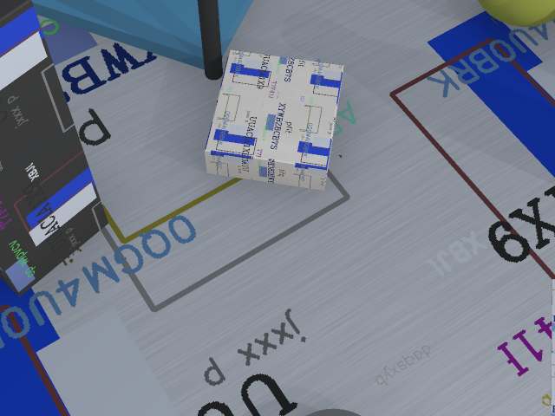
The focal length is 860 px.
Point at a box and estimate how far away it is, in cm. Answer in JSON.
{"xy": [274, 120], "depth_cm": 54.4}
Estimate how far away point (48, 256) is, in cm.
50.7
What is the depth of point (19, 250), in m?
0.479
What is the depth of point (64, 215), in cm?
49.1
